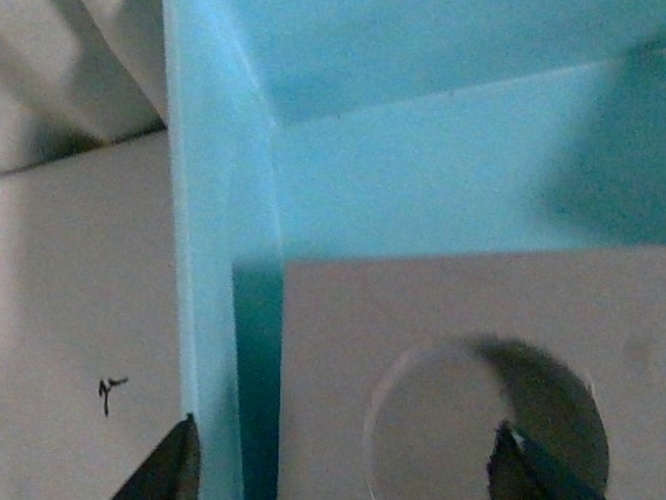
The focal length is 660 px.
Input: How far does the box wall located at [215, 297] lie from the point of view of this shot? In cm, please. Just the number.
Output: 15.5
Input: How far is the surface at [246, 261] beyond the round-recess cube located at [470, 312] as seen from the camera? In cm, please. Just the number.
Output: 3.8
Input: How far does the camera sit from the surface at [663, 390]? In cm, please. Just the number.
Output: 14.3
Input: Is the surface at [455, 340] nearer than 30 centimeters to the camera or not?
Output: Yes
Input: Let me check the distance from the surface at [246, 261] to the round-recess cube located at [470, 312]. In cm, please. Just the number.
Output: 6.9
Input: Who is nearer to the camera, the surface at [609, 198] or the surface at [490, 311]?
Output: surface at [490, 311]
